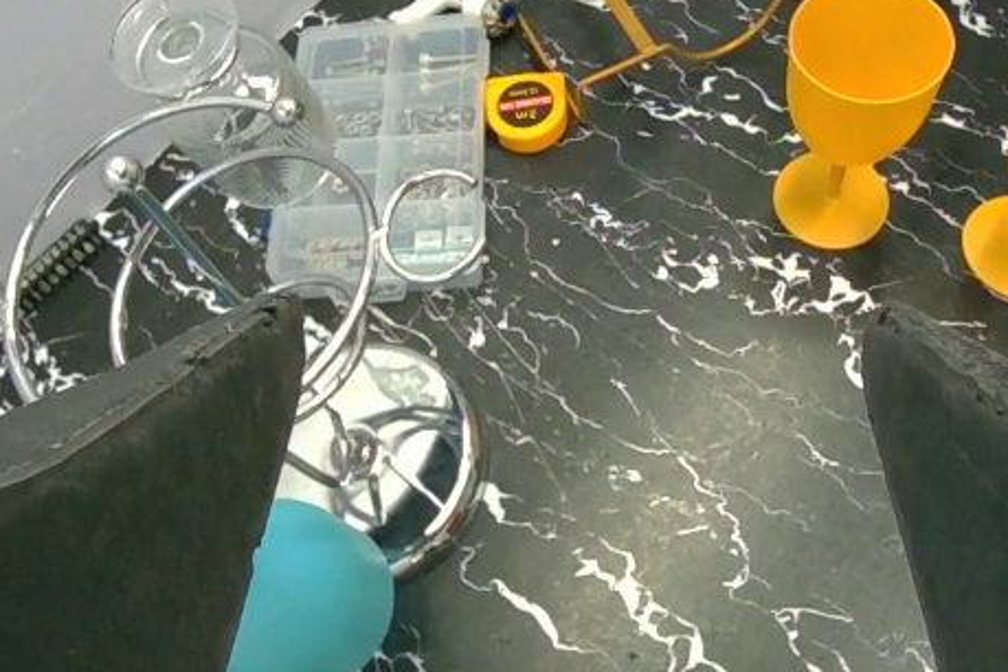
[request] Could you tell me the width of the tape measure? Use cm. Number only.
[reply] 5.9
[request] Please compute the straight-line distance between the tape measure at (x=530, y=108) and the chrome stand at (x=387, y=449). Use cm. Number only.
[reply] 24.8
